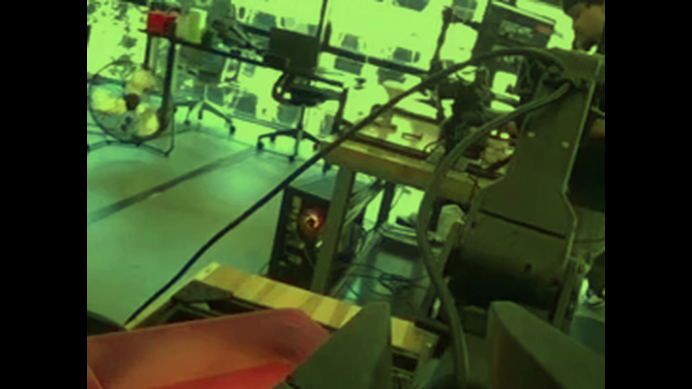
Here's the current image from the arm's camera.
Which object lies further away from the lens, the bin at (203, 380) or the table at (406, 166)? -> the table
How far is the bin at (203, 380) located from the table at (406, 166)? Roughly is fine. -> ~4ft
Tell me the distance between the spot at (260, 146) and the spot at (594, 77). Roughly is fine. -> ~16ft
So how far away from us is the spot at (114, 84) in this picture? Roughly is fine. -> ~15ft
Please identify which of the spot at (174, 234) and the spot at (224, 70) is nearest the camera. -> the spot at (174, 234)
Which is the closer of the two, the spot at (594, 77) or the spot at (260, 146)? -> the spot at (594, 77)
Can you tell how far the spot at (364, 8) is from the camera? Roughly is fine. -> ~15ft
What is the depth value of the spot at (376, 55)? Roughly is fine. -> ~15ft
